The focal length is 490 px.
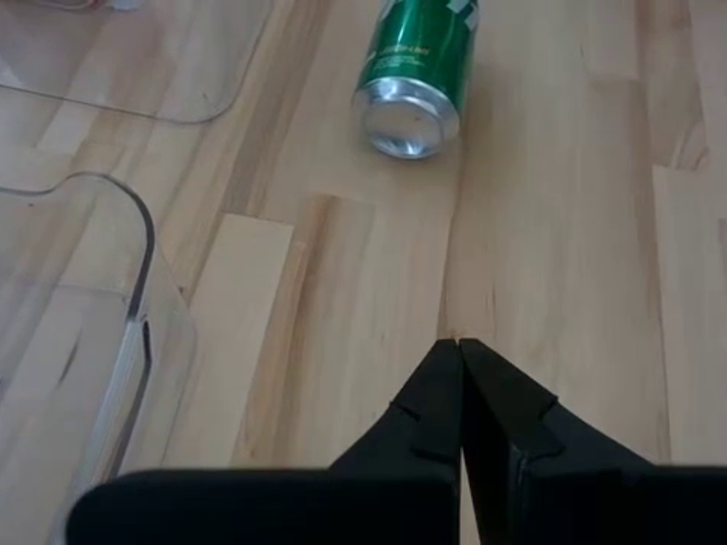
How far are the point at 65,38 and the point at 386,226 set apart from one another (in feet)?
0.83

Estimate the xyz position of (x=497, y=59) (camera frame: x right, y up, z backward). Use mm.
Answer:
(102, 162, -365)

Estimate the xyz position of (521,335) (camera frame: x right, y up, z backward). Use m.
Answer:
(0.093, -0.037, -0.279)

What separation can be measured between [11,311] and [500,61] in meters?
0.35

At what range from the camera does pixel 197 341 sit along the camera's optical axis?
10.55 inches

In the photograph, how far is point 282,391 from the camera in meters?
0.26

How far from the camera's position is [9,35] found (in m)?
0.34

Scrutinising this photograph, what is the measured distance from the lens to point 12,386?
0.25 metres

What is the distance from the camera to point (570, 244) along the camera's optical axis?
305 millimetres

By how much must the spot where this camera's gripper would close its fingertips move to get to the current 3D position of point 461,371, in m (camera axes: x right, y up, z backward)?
(-0.003, 0.003, 0.024)

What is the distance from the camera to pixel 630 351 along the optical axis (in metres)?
0.28

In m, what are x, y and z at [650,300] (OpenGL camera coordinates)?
(0.180, -0.018, -0.292)

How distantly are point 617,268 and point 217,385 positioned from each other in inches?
9.75

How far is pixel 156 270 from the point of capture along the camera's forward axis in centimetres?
28.3

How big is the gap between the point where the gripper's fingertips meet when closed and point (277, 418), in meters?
0.17

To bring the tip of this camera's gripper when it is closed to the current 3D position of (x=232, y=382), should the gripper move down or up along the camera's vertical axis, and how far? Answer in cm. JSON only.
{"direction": "down", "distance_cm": 3.7}

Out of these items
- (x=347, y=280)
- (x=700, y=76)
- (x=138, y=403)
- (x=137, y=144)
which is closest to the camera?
(x=138, y=403)

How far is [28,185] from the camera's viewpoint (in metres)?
0.30

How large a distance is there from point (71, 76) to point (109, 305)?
16.4 cm

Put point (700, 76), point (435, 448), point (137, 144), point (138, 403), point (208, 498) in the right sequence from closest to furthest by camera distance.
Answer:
point (208, 498) → point (435, 448) → point (138, 403) → point (137, 144) → point (700, 76)

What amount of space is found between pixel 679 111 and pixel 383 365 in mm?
305

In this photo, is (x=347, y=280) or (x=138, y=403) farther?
(x=347, y=280)

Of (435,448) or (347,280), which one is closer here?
(435,448)

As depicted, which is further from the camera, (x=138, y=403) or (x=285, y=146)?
(x=285, y=146)

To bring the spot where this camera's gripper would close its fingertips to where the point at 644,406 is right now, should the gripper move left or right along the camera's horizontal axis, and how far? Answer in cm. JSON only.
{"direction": "right", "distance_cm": 14.1}

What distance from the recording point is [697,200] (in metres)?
0.32

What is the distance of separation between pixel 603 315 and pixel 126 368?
0.882ft
